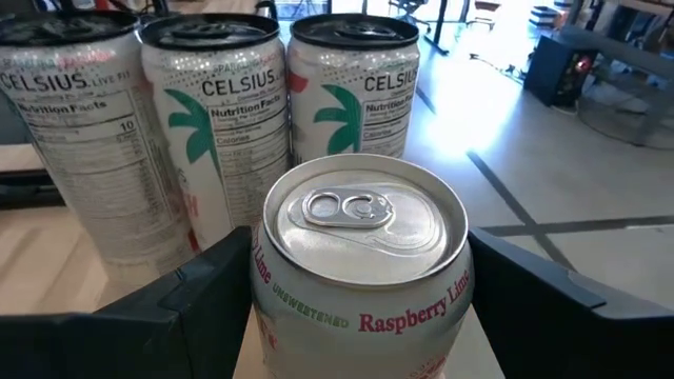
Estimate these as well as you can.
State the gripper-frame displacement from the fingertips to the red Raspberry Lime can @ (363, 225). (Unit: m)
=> 0.003 meters left, 0.016 meters up, 0.017 meters back
